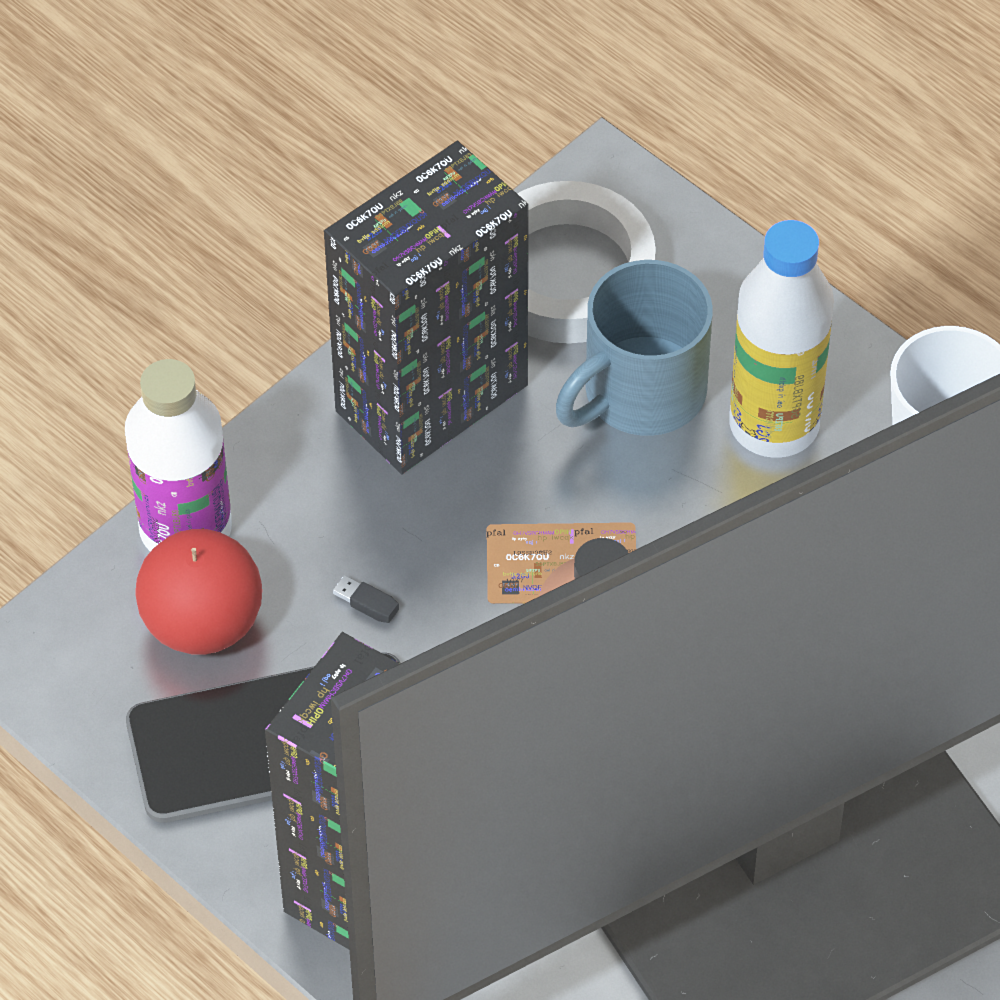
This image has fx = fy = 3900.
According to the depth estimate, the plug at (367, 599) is 222 cm from the camera.
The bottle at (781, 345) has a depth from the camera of 219 cm.
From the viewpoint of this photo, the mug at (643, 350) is 232 cm away.
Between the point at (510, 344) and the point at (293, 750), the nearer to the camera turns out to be the point at (293, 750).
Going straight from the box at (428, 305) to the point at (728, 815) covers 35 cm.
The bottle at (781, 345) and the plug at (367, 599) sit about 28 cm from each other.
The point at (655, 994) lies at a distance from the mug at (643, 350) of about 43 cm.
